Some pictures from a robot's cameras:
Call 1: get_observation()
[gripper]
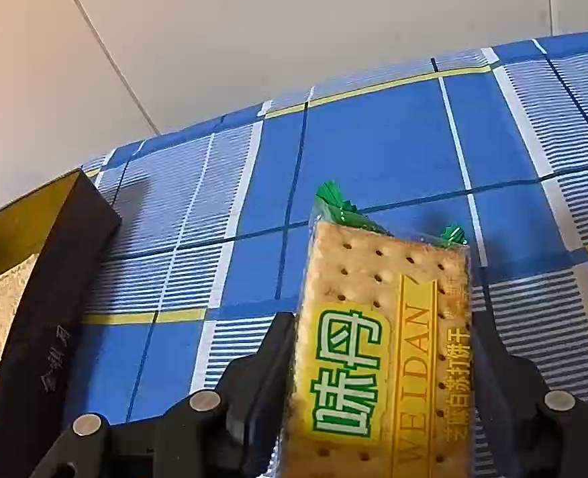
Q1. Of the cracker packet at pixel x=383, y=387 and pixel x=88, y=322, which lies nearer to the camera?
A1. The cracker packet at pixel x=383, y=387.

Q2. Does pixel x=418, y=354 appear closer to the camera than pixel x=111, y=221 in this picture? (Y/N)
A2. Y.

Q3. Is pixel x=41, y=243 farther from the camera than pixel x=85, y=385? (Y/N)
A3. Y.

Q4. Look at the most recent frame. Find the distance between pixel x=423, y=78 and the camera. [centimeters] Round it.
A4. 26cm.

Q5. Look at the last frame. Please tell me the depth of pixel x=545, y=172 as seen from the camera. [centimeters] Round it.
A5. 17cm.

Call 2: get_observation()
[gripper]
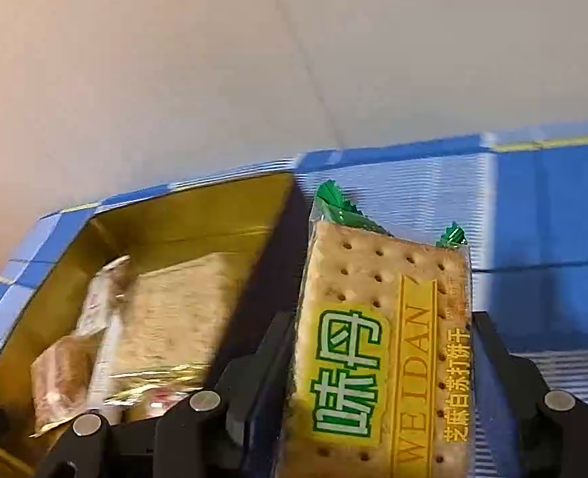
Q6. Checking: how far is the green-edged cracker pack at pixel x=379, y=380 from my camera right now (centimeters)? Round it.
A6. 10cm.

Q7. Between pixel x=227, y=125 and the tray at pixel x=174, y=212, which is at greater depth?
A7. Pixel x=227, y=125.

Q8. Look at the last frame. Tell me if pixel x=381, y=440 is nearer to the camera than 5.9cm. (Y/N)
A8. N.

